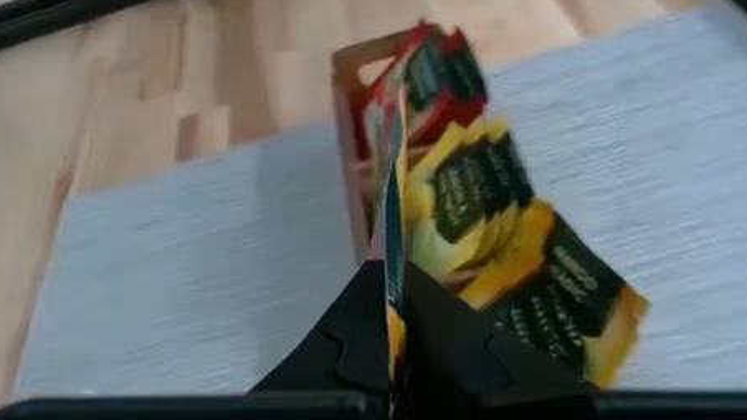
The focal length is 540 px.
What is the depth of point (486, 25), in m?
0.41
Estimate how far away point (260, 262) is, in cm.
32.3
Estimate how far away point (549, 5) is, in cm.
40.6
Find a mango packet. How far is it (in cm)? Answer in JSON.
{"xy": [551, 293], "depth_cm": 19.1}
